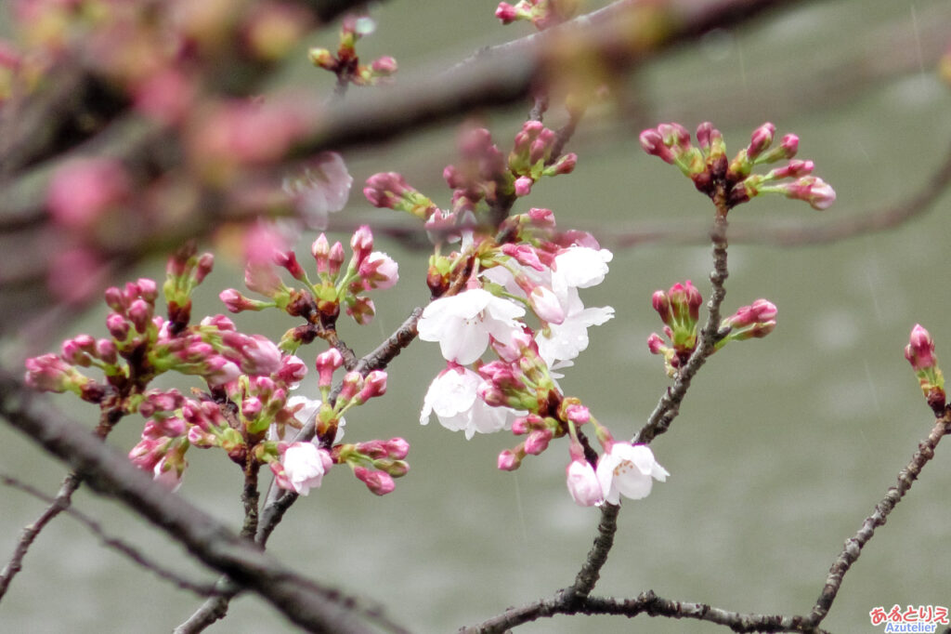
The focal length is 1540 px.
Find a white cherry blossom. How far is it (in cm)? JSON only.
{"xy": [468, 323], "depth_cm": 45.5}
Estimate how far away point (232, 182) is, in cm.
25.5
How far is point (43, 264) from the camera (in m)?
0.26
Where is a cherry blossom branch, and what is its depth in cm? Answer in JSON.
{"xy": [286, 496], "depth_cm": 45.9}
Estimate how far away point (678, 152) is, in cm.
46.4
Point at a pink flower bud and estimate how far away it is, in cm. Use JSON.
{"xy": [86, 191], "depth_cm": 25.4}
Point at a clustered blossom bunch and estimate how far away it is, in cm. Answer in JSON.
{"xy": [232, 373], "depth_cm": 41.3}
